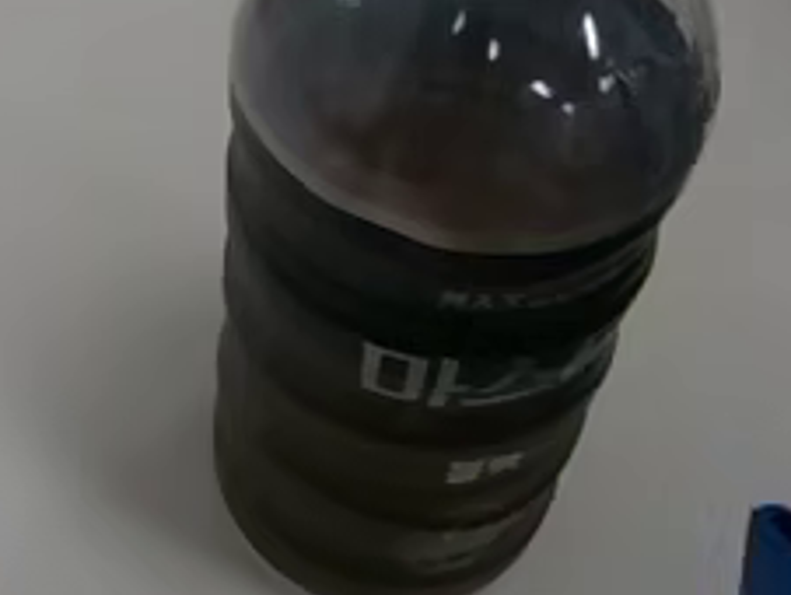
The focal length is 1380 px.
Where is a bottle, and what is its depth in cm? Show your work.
Location: (460, 166)
Opposite edges: (240, 6), (681, 195)
Apparent size = sqrt((681 - 240)^2 + (195 - 6)^2) = 480 px
Actual size ≈ 6.6 cm
Depth = focal length * actual size / apparent size = 1380 * 6.6 / 480 = 19.0 cm
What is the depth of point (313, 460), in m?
0.234
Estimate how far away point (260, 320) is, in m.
0.219
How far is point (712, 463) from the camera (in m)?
0.293
